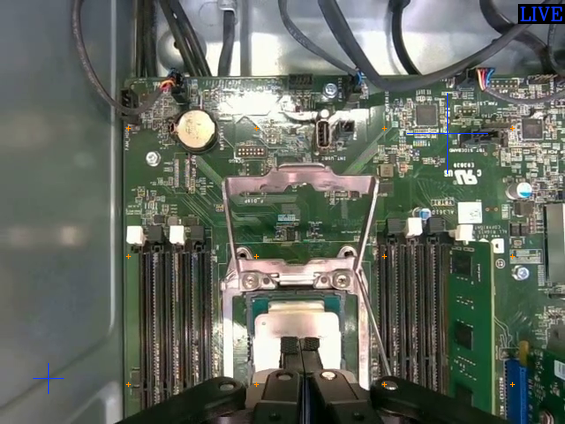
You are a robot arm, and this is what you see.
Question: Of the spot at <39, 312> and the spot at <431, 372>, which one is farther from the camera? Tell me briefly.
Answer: The spot at <431, 372> is further.

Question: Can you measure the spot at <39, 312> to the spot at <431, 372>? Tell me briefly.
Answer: My estimate is 18.0 cm.

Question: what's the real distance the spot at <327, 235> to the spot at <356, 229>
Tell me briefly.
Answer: Looks like 1.6 cm.

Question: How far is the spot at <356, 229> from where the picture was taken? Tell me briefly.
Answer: Close to 18.5 cm.

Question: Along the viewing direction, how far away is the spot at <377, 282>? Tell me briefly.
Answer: Approximately 18.3 cm.

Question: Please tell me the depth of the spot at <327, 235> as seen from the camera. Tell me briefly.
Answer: The depth is 18.5 cm.

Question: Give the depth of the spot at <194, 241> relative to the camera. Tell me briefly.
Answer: 16.9 cm, roughly.

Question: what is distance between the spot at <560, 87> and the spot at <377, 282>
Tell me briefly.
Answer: Around 14.6 cm.

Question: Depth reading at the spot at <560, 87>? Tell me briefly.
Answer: Roughly 18.9 cm from the viewpoint.

